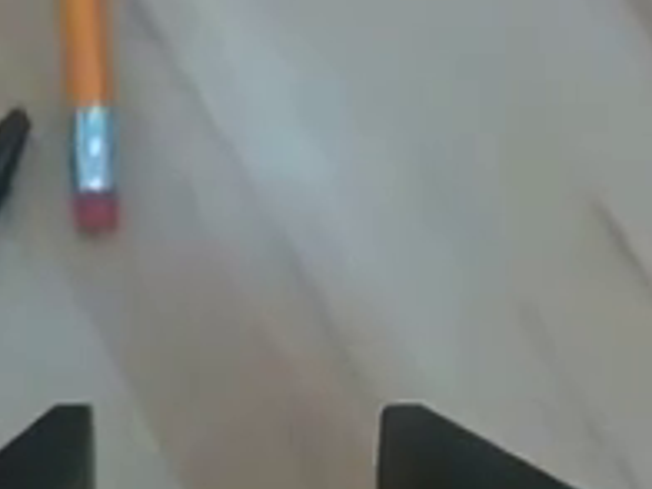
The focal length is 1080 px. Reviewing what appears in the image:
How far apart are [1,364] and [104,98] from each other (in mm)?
47

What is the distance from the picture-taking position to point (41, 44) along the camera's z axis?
0.179 m

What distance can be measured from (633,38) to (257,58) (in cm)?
6.7

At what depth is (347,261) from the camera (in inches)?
7.23

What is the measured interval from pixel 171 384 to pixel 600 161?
83 mm

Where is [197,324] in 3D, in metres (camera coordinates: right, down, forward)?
(-0.022, 0.013, 0.176)

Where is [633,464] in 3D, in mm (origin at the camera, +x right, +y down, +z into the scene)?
(49, 36, 188)

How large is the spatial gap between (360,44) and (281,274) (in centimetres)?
4.3

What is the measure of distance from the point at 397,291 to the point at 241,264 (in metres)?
0.026

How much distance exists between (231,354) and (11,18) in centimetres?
6.8

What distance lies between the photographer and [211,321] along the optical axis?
177mm

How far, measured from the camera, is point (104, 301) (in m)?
0.174

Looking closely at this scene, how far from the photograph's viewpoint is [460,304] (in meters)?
0.187

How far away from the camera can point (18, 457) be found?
87mm

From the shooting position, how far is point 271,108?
186mm

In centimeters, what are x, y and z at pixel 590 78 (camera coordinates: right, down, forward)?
(4.4, -2.9, 19.9)

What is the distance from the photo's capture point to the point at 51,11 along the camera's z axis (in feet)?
0.591

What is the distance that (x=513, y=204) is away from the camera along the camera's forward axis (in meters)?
0.192
